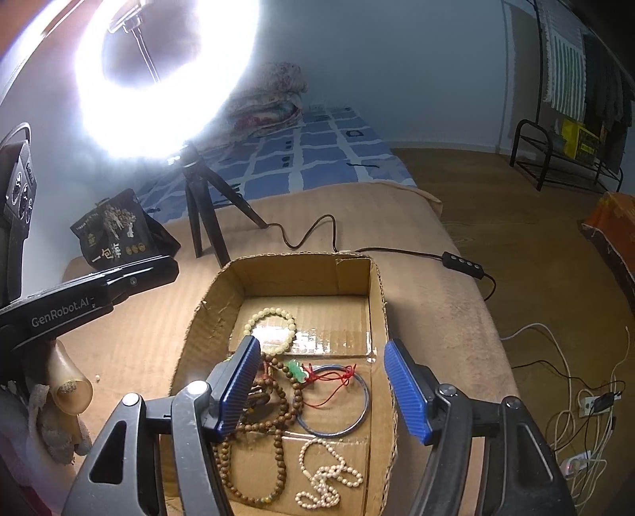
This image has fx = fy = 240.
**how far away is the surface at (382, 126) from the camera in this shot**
I'd say 131.7 centimeters.

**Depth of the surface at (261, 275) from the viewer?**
Estimated at 27.6 centimeters.

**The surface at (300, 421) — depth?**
The surface at (300, 421) sits about 19.3 centimeters away.

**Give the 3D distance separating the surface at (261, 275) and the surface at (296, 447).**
I get 18.7 centimeters.

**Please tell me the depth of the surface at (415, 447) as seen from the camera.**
Around 16.6 centimeters.

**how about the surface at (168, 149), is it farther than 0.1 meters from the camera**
yep

